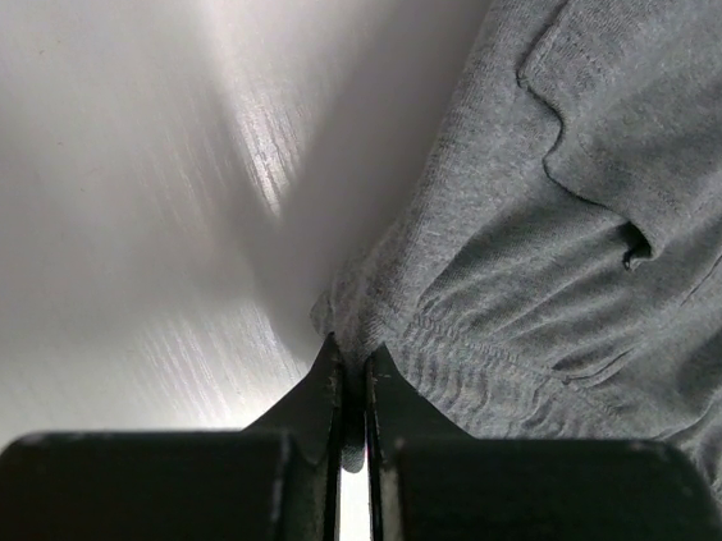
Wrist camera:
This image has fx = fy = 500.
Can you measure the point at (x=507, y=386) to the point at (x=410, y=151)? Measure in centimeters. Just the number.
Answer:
9.6
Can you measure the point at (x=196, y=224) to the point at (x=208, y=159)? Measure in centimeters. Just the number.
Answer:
2.0
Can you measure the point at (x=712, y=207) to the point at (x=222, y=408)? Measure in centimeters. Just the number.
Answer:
19.1
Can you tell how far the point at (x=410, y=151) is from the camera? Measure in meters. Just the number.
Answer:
0.168
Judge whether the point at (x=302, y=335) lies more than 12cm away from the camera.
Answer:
Yes
